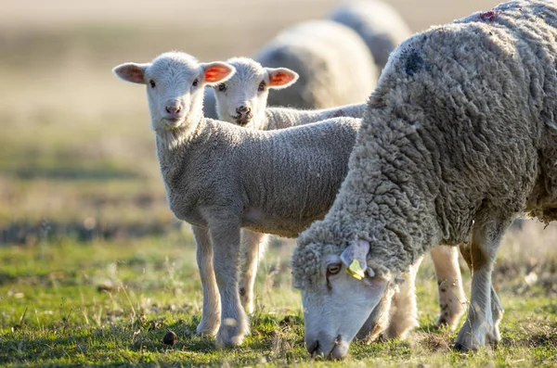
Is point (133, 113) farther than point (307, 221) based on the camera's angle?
Yes

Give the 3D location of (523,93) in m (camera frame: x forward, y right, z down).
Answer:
(11.99, 1.77, -0.66)

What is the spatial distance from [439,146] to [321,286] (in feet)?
4.78

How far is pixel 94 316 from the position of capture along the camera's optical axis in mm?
15156

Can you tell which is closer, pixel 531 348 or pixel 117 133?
pixel 531 348

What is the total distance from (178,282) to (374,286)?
23.4 ft

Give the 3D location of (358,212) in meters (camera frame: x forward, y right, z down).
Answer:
(11.21, 0.54, 0.19)

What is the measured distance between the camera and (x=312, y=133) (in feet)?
44.5

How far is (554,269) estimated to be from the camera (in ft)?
63.9

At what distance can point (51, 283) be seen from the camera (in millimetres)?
20359

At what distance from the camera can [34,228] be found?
26875 mm

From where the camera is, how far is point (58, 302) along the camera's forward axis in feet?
58.2

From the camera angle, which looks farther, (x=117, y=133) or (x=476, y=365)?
(x=117, y=133)

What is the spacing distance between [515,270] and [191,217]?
756cm

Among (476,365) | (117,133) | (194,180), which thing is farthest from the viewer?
(117,133)

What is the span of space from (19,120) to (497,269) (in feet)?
117

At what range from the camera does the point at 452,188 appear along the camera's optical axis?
11.7 meters

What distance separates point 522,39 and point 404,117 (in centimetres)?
125

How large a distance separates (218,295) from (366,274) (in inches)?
110

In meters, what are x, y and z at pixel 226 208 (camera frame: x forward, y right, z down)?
(12.65, -0.40, 0.18)

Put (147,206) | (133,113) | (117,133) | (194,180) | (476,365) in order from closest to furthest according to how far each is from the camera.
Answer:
(476,365) < (194,180) < (147,206) < (117,133) < (133,113)

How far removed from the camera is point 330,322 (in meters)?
10.9

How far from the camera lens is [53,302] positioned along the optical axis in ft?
58.5
